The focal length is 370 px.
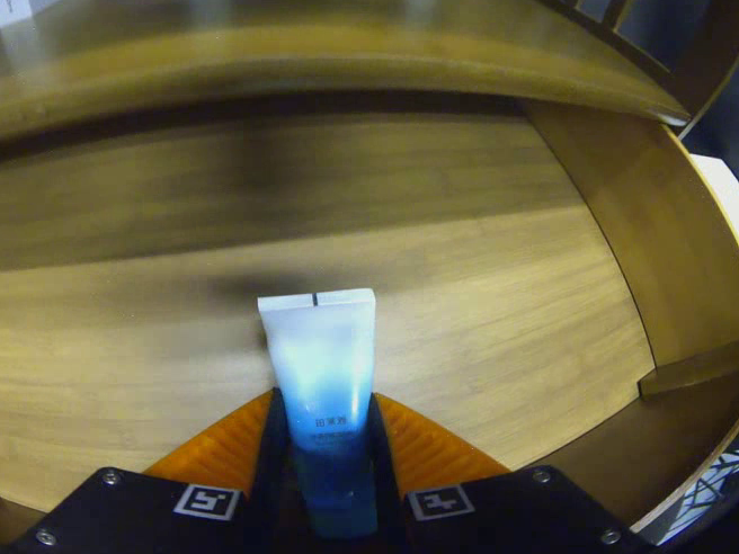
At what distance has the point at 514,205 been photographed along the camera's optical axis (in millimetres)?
243

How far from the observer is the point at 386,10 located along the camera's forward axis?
11.8 centimetres

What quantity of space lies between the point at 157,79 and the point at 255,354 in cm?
14.1

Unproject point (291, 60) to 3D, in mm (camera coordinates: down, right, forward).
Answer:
(-72, -21, 88)

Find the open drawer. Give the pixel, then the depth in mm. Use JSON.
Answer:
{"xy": [101, 354], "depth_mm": 149}

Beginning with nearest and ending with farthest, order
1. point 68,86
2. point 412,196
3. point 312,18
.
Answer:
point 68,86, point 312,18, point 412,196

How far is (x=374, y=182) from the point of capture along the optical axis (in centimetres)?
22.4

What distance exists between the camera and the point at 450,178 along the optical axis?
0.787 ft

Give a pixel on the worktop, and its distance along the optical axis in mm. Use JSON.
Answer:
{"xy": [270, 39], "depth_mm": 90}

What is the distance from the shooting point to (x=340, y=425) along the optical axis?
0.130 meters

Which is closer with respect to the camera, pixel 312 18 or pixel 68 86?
pixel 68 86

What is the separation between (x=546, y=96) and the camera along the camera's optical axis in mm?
124

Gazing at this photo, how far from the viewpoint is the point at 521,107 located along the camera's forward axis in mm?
298

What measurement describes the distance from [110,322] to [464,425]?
0.194 m

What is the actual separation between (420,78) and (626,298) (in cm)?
24.3

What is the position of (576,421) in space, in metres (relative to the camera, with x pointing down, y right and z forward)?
(0.106, 0.131, 0.187)

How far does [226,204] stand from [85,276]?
98 mm

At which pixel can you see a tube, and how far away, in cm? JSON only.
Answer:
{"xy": [325, 386], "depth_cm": 13.1}

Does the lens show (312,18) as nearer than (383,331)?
Yes

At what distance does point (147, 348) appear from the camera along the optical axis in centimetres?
15.7
